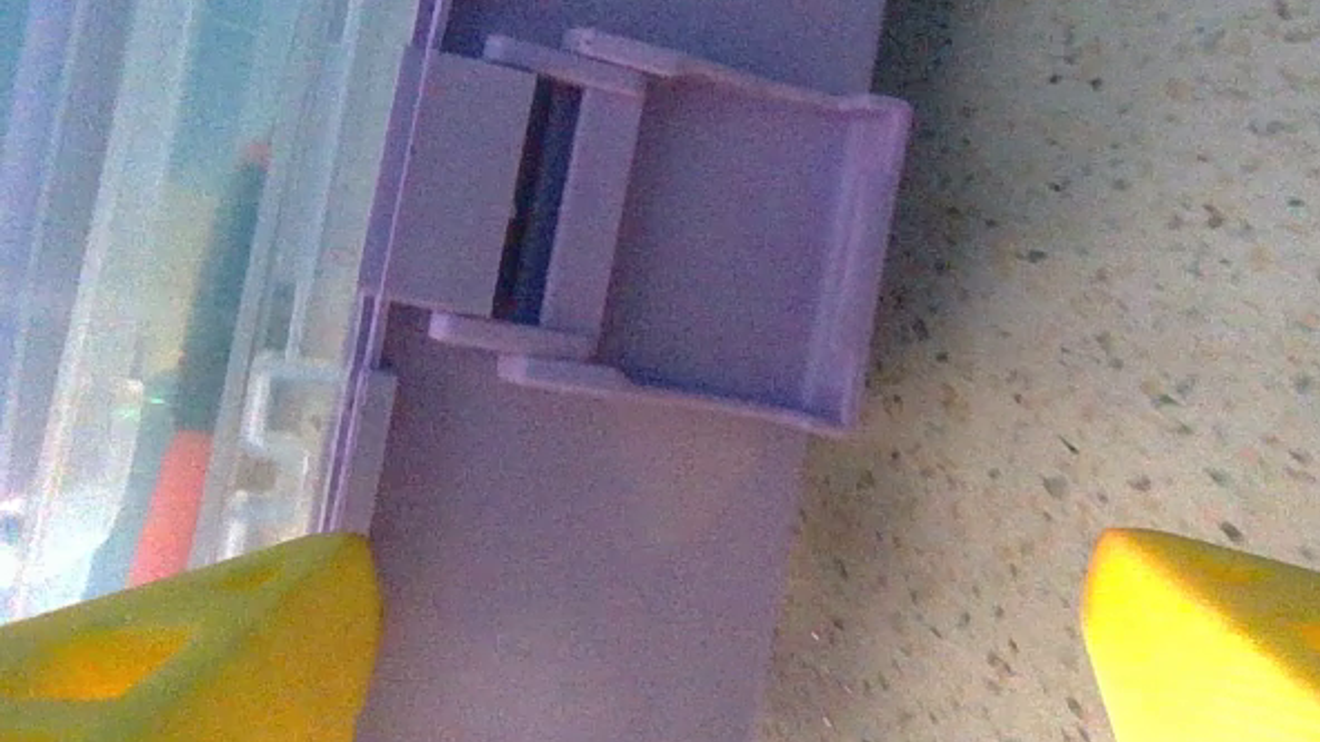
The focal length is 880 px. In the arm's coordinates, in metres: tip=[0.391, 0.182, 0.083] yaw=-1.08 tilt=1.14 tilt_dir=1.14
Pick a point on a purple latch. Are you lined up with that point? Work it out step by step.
Purple latch: at (649, 232)
Spot straight below the gripper: (1100, 570)
Gap right in the picture ≈ -0.016 m
Gap up in the picture ≈ 0.044 m
Picture right, in the arm's axes = (cos(yaw), sin(yaw)) = (cos(-1.08), sin(-1.08)) = (0.471, -0.882)
Picture up, in the arm's axes = (-sin(yaw), cos(yaw)) = (0.882, 0.471)
Move = gap right × picture right + gap up × picture up = -0.016 × (0.471, -0.882) + 0.044 × (0.882, 0.471) = (0.031, 0.035) m
Goal = tip + move = (0.391, 0.182) + (0.031, 0.035) = (0.422, 0.217) m
Distance to move = √(0.031² + 0.035²) = 0.047 m
Lined up (within 0.02 m)? 0.047 ≥ 0.02, so no
